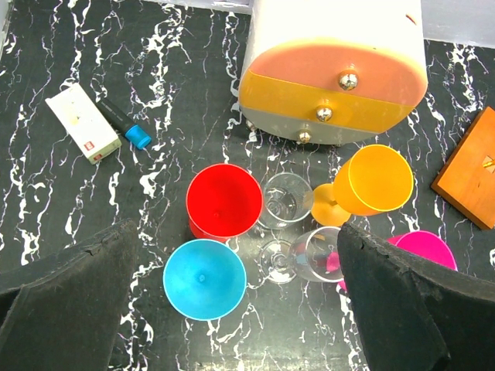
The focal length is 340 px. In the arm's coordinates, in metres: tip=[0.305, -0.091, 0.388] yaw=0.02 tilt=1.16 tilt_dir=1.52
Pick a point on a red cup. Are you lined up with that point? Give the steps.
Red cup: at (224, 192)
Going straight down, the gripper lands at: (206, 263)
Error right in the image: about 0.021 m
Error up in the image: about 0.091 m
Image right, in the arm's axes = (cos(yaw), sin(yaw)) = (cos(0.02), sin(0.02)) = (1.000, 0.020)
Image up, in the arm's axes = (-sin(yaw), cos(yaw)) = (-0.020, 1.000)
Move = error right * image right + error up * image up = 0.021 * (1.000, 0.020) + 0.091 * (-0.020, 1.000) = (0.019, 0.091) m
Goal = tip + move = (0.305, -0.091) + (0.019, 0.091) = (0.324, 0.000) m
Distance to move = sqrt(0.019^2 + 0.091^2) = 0.093 m
Lined up (within 0.02 m)? 0.093 >= 0.02, so no
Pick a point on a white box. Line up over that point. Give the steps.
White box: at (92, 133)
Going straight down, the gripper lands at: (206, 263)
Error right in the image: about -0.171 m
Error up in the image: about 0.192 m
Image right, in the arm's axes = (cos(yaw), sin(yaw)) = (cos(0.02), sin(0.02)) = (1.000, 0.020)
Image up, in the arm's axes = (-sin(yaw), cos(yaw)) = (-0.020, 1.000)
Move = error right * image right + error up * image up = -0.171 * (1.000, 0.020) + 0.192 * (-0.020, 1.000) = (-0.175, 0.189) m
Goal = tip + move = (0.305, -0.091) + (-0.175, 0.189) = (0.130, 0.098) m
Distance to move = sqrt((-0.175)^2 + 0.189^2) = 0.258 m
Lined up before moving (within 0.02 m)? 0.258 >= 0.02, so no
